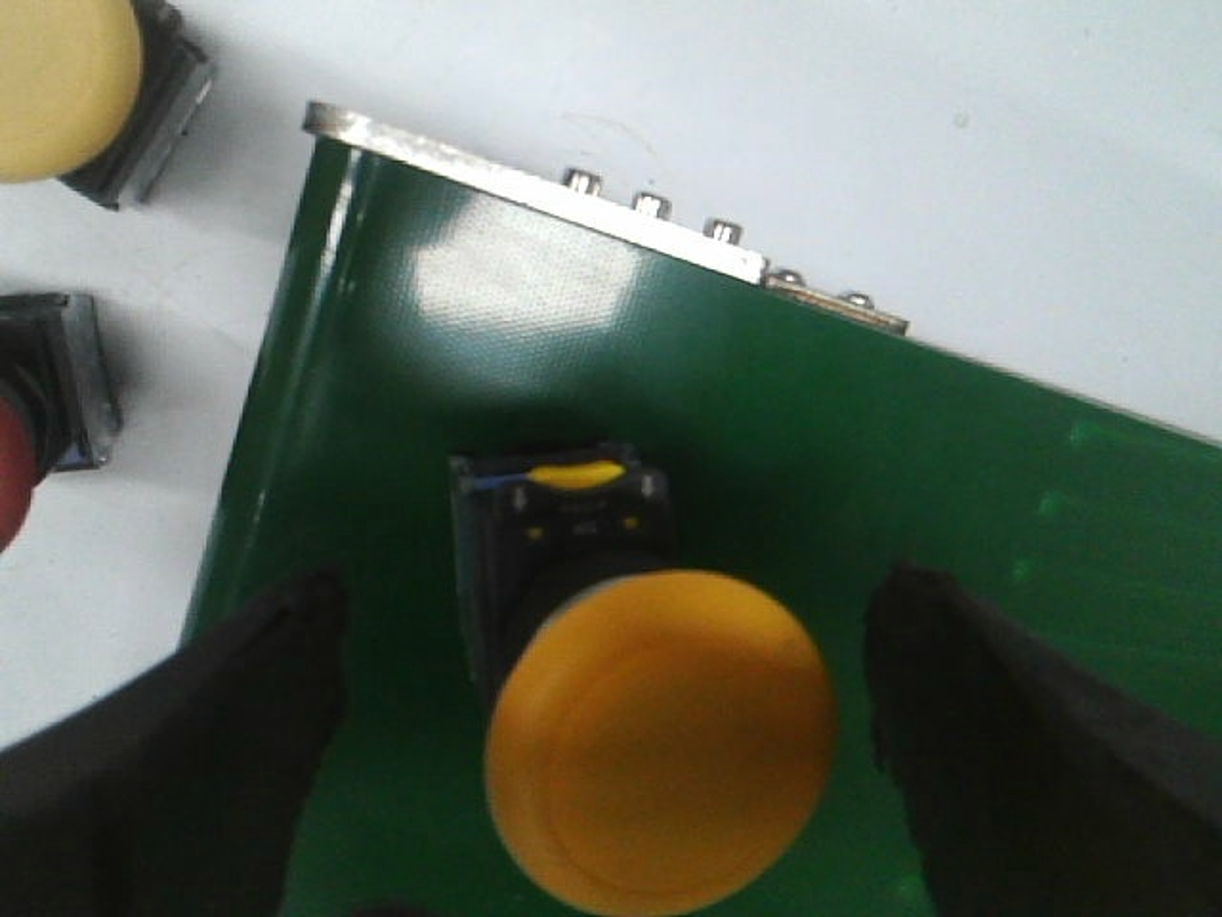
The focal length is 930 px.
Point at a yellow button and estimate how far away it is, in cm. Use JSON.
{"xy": [663, 726], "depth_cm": 10.8}
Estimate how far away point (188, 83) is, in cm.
17.8
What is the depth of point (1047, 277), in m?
0.27
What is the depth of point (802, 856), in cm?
19.7
